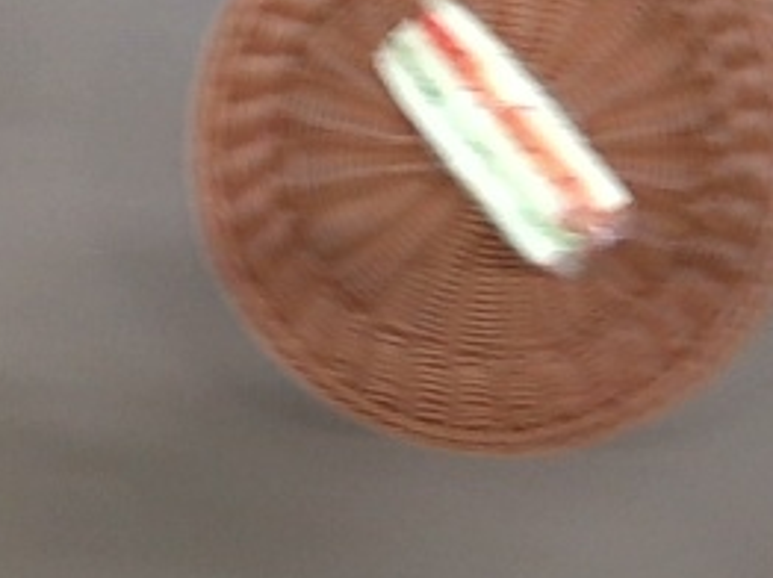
Operator: Which is the wider of the two in real life, the basket at [346, 352] or the sandwich?
Robot: the basket
Operator: From the viewpoint of the camera, is the sandwich to the right or left of the basket at [346, 352]?
Robot: right
Operator: With respect to the picture, does the basket at [346, 352] head down or up to reach the sandwich?
Robot: up
